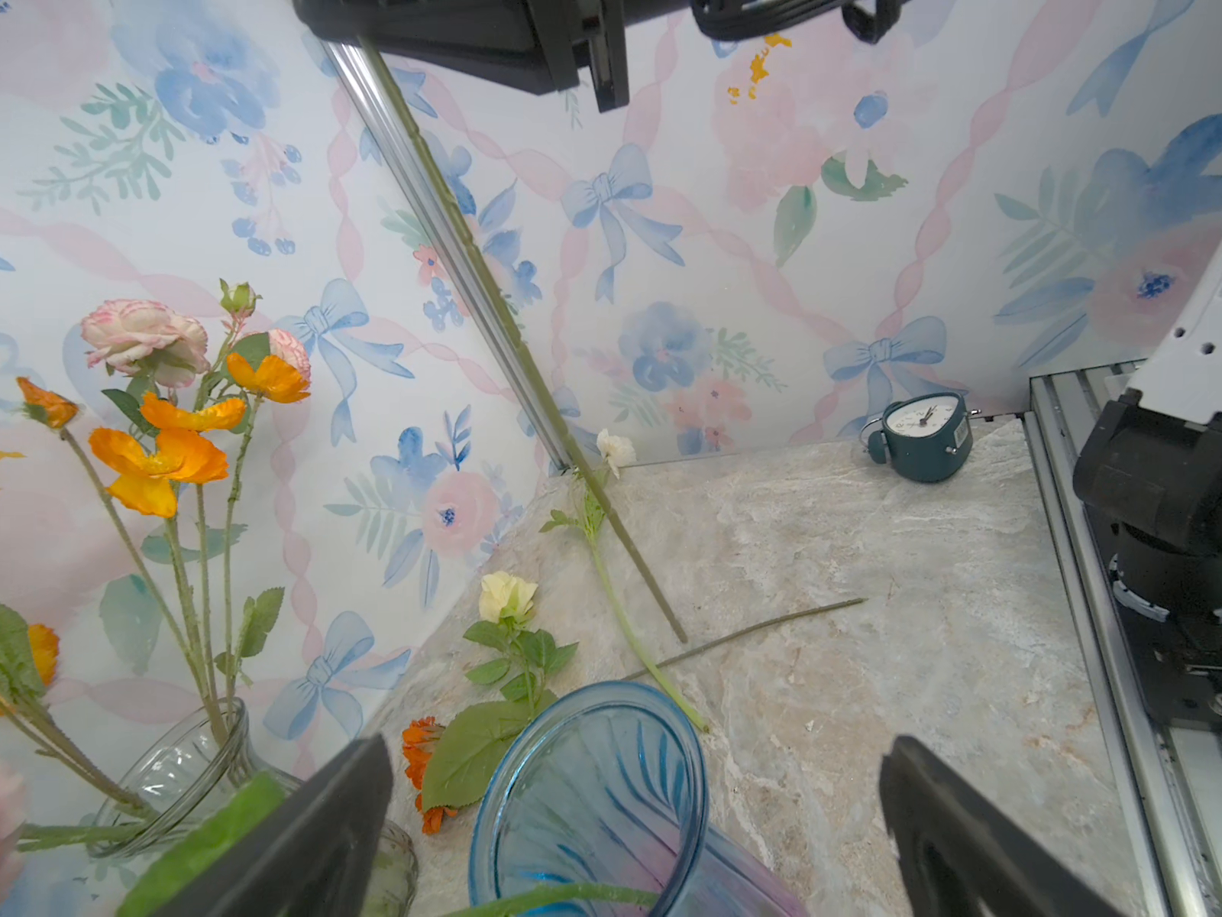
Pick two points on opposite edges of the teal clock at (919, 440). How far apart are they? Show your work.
Actual size ~ 9.2 cm
Edges: (912, 399), (928, 482)
Size in pixels = sqrt((928 - 912)**2 + (482 - 399)**2) = 85 px
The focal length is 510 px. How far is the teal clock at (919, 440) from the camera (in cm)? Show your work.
Distance = focal length * actual size / size in pixels = 510 * 9.2 / 85 = 55.2 cm
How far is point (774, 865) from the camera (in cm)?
34.5
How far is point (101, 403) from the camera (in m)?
0.48
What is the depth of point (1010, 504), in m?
0.49
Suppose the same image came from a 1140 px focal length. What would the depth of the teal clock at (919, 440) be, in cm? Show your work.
Distance = focal length * actual size / size in pixels = 1140 * 9.2 / 85 = 123.4 cm
